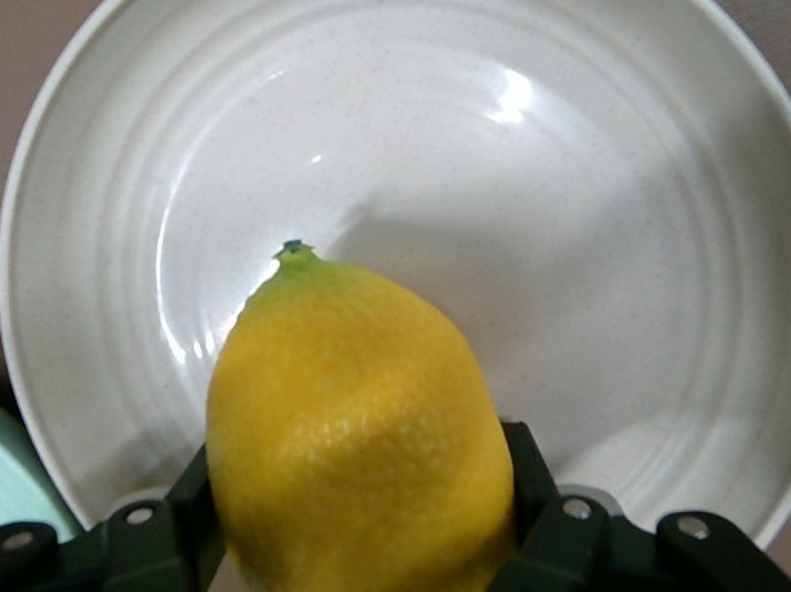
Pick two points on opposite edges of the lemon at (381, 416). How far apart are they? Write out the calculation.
Real size ≈ 5.8 cm
Edge pixels: (206, 416), (497, 416)
Apparent size = 497 - 206 = 291 px
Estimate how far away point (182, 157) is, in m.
0.152
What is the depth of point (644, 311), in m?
0.143
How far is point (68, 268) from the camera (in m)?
0.154
